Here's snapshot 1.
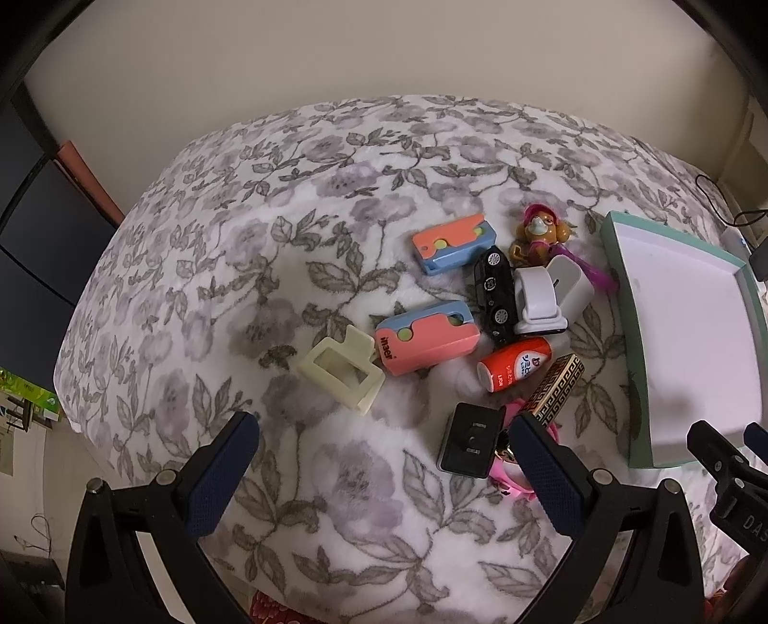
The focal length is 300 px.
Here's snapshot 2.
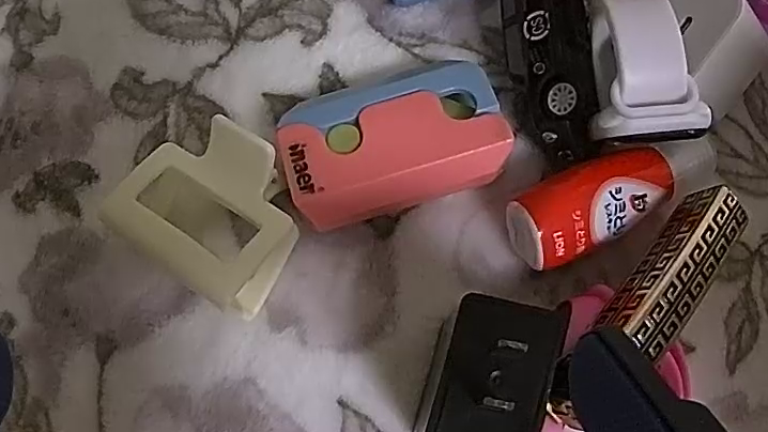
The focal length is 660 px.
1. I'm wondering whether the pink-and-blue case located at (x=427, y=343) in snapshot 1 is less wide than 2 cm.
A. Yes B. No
B.
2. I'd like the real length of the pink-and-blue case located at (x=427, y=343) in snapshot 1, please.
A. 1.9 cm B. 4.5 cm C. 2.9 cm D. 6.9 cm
D.
